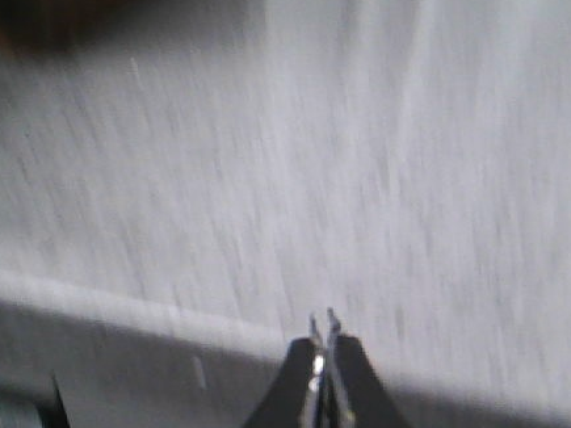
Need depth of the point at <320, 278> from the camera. 18.2 centimeters
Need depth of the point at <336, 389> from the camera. 9.7 centimeters
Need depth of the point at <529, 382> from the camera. 15.7 centimeters
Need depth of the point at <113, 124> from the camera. 24.2 centimeters
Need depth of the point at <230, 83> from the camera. 27.2 centimeters
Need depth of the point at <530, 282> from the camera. 18.5 centimeters
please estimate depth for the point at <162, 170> 22.1 centimeters
